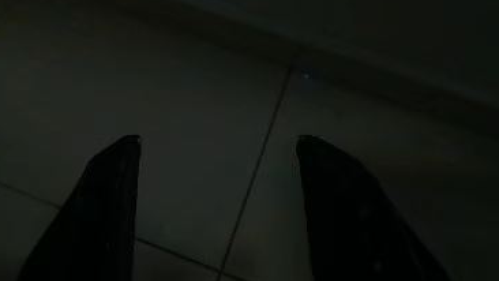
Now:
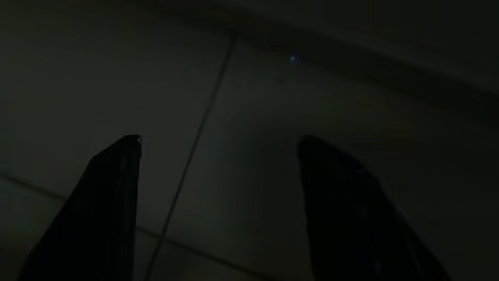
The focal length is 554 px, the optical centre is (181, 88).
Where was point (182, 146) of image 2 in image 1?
[239, 180]
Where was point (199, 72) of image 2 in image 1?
[255, 107]
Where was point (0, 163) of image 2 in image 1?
[58, 195]
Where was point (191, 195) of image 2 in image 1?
[250, 230]
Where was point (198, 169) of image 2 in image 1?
[256, 204]
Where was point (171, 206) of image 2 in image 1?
[230, 241]
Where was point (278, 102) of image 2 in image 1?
[334, 137]
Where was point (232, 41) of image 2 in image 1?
[287, 76]
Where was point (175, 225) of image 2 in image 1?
[234, 260]
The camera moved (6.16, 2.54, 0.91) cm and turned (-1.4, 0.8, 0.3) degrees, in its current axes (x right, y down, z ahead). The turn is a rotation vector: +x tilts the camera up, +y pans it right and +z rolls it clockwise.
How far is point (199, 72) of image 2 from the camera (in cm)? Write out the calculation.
Match in image 1: (255, 107)
Lens distortion: small
Without the rotation = (255, 107) rotated by (1.4, -0.8, -0.3) degrees = (247, 93)
Disparity in x = 247 − 199 = 48 px
Pixels from centre = 247 − 181 = 66 px
Depth = (focal length × move right − pixels from centre × move ahead) ÷ disparity = (554 × 6.16 − 66 × 0.91) ÷ 48 = (3412.64 − 60.06) ÷ 48 = 3352.58 ÷ 48 = 69.8 cm
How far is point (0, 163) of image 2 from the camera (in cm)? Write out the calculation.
Match in image 1: (58, 195)
Lens distortion: small
Without the rotation = (58, 195) rotated by (1.4, -0.8, -0.3) degrees = (51, 182)
Disparity in x = 51 − 0 = 51 px
Pixels from centre = 51 − 181 = -130 px
Depth = (focal length × move right − pixels from centre × move ahead) ÷ disparity = (554 × 6.16 − (-130) × 0.91) ÷ 51 = (3412.64 − (-118.3)) ÷ 51 = 3530.94 ÷ 51 = 69.2 cm
